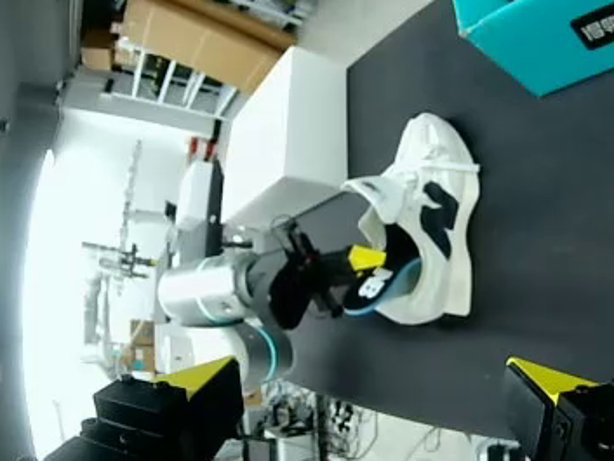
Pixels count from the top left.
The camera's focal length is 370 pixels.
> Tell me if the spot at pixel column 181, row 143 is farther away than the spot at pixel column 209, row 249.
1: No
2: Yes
2
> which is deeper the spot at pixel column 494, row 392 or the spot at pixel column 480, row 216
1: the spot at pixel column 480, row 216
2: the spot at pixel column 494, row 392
1
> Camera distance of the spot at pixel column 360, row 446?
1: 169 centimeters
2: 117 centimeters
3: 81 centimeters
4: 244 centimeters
1
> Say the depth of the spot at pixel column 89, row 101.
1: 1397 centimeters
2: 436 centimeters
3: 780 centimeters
2
